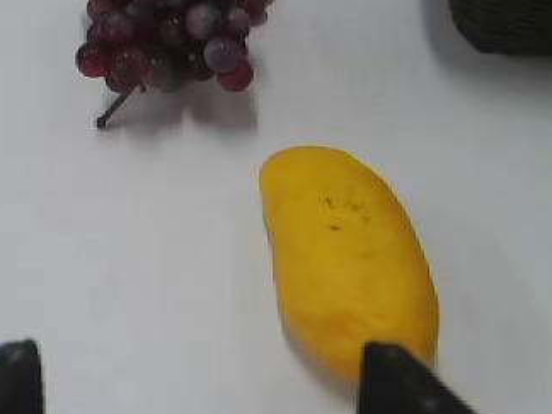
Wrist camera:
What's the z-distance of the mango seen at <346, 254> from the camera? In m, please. 0.329
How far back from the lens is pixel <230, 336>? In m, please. 0.355
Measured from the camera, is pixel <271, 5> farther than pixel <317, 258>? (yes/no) Yes.
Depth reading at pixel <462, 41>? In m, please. 0.469
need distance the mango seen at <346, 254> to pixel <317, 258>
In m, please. 0.011
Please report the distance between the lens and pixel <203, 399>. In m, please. 0.338
